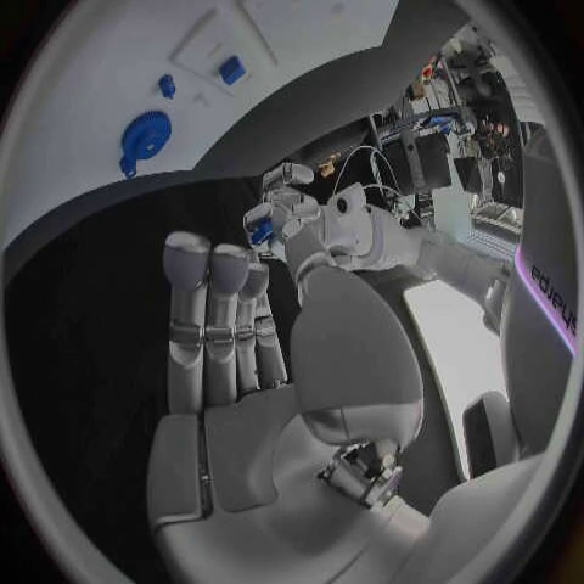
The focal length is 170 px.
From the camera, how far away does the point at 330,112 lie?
33.9 cm

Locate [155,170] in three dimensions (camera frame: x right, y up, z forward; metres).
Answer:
(-0.213, 0.157, 0.186)

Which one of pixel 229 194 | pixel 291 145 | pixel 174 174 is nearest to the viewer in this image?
pixel 174 174

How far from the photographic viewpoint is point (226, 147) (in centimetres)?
28.9

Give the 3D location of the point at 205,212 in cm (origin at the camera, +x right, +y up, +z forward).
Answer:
(-47.6, 37.2, 84.0)

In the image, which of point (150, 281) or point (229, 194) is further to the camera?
point (229, 194)

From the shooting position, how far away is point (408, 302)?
6.789 ft

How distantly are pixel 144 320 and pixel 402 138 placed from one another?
5.494 ft

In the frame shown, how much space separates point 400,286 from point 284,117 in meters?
2.897

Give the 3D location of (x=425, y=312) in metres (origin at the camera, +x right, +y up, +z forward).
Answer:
(1.908, -0.218, 1.800)

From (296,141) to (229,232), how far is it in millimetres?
696

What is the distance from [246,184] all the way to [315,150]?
65.9cm

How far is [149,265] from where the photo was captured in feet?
1.686

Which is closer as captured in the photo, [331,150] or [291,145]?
[291,145]

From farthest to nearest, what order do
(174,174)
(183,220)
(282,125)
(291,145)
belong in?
(183,220) > (291,145) > (282,125) > (174,174)

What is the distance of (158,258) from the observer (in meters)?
0.558

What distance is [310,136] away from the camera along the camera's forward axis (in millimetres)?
486

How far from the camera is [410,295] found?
7.004 feet

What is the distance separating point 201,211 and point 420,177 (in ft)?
4.581

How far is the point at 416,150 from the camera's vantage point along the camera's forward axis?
719mm

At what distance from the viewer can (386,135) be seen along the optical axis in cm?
87.8

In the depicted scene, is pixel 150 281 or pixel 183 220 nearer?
pixel 150 281

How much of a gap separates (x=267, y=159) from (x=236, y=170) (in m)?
0.128
